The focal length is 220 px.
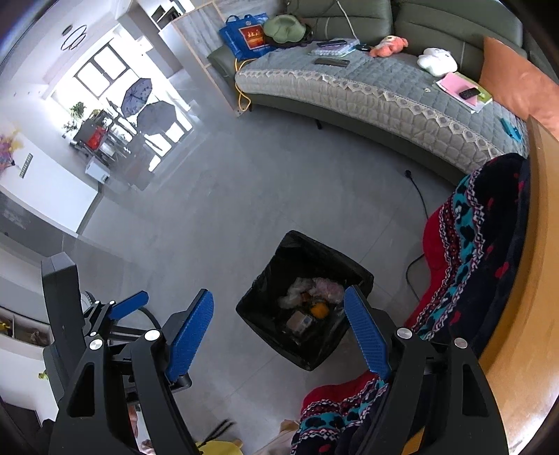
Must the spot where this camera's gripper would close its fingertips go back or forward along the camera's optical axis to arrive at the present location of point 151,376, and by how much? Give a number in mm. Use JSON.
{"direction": "back", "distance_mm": 79}

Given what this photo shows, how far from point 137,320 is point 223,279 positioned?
730 millimetres

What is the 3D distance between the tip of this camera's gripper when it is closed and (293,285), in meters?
0.694

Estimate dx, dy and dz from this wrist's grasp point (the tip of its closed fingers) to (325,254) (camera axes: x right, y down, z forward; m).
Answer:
(0.140, 0.016, 0.506)

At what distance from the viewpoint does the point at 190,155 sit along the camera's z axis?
153.6 cm

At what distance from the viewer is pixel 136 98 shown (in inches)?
104.30

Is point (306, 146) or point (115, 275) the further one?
point (115, 275)

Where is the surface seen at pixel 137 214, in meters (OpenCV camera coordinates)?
(-1.203, -0.194, 1.544)

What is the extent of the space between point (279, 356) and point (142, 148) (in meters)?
2.755

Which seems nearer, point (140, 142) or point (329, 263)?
point (329, 263)

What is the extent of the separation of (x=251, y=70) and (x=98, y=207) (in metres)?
2.587

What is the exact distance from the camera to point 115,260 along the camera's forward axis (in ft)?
4.772

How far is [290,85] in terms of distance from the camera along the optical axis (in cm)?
81.9

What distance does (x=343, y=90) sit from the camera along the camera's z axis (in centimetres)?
65.4

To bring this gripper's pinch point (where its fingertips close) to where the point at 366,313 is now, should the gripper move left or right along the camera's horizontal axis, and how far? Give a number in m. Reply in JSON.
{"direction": "right", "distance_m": 0.038}

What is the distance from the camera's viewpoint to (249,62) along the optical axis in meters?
1.021

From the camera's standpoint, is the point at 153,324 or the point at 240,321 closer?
the point at 240,321

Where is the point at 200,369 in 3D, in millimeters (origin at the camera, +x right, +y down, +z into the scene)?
(-376, 634, 840)

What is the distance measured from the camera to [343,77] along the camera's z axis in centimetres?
65.1

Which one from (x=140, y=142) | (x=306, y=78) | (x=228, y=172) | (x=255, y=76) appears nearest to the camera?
(x=306, y=78)

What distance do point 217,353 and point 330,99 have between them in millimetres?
1205

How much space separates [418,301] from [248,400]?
798mm

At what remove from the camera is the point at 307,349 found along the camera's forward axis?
658 millimetres

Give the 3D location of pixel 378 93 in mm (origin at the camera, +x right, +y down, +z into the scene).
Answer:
(348, -499, 570)

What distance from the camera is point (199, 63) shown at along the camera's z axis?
1012mm

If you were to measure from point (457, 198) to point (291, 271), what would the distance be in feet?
1.968

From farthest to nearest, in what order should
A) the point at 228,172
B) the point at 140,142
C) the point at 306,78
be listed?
the point at 140,142, the point at 228,172, the point at 306,78
